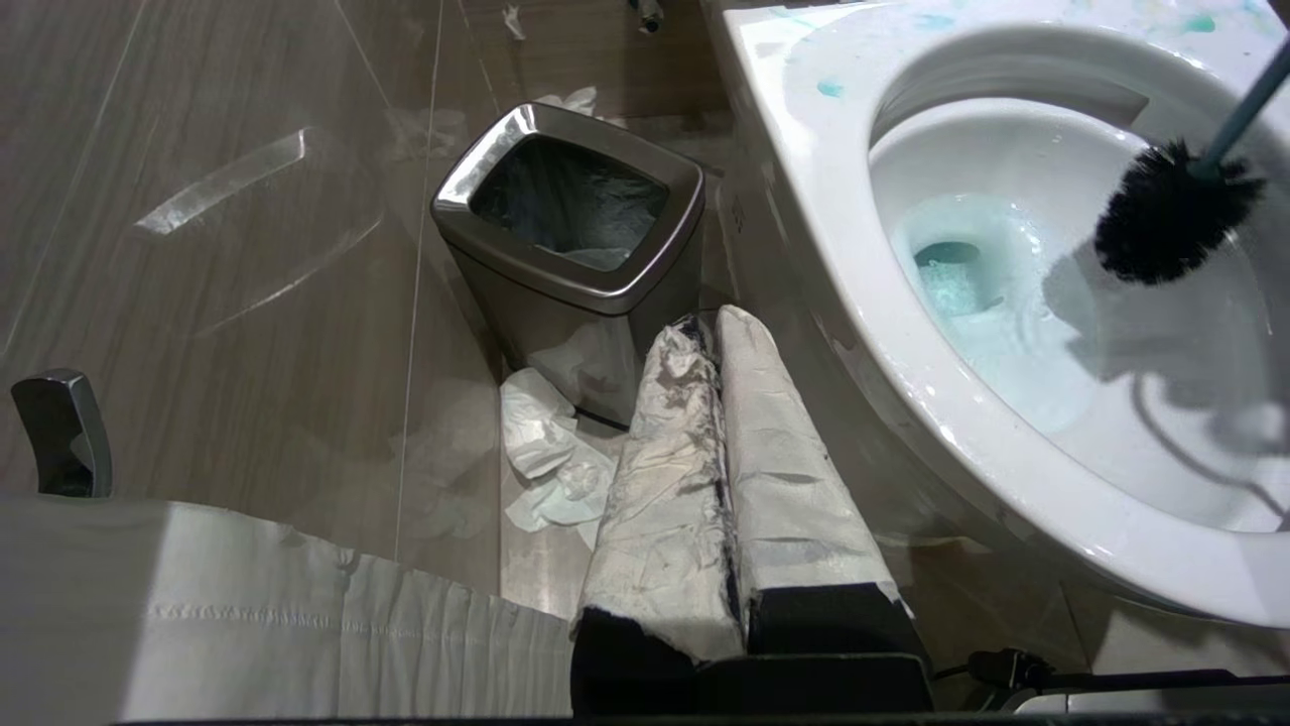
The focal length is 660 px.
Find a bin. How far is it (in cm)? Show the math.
Position in the image: (566, 208)
Edges: (505, 355), (633, 134)
Apparent size = √((633 - 505)² + (355 - 134)²) = 255 px
Physical size ≈ 28.8 cm
Depth = focal length × physical size / apparent size = 660 × 28.8 / 255 = 74.5 cm
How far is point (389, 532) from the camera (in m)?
0.447
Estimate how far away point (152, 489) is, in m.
0.245
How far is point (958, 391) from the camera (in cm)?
36.7
